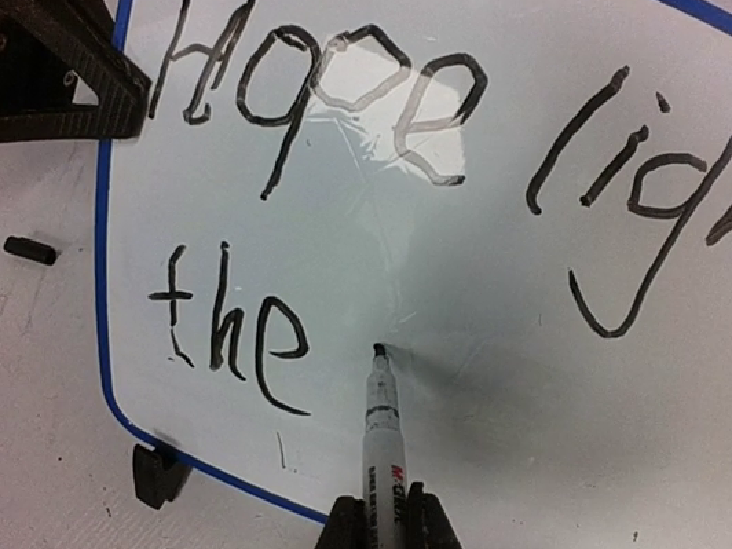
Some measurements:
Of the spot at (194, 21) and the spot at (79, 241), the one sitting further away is the spot at (79, 241).
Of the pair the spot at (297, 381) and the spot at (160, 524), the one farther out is the spot at (160, 524).
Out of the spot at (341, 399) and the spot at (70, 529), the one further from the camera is the spot at (70, 529).
